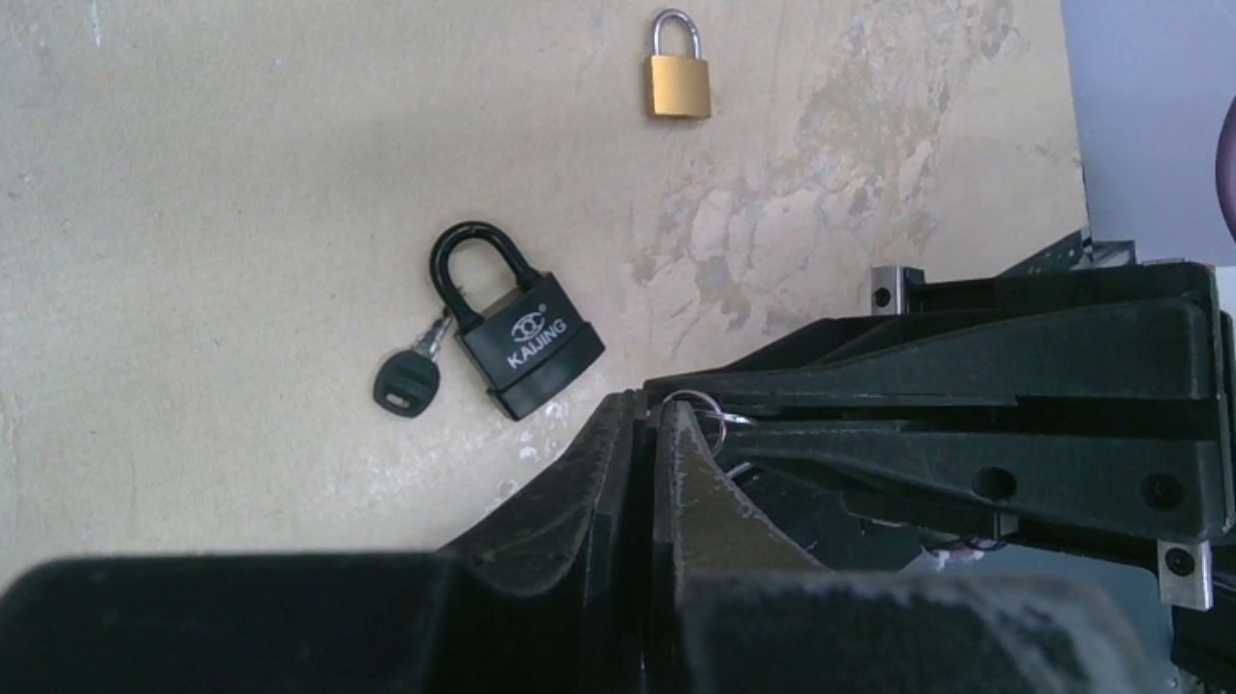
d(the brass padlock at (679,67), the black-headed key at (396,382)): 21.1 cm.
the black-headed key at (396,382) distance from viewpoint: 32.1 cm.
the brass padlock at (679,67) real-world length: 6.1 cm.
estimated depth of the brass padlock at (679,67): 38.6 cm.
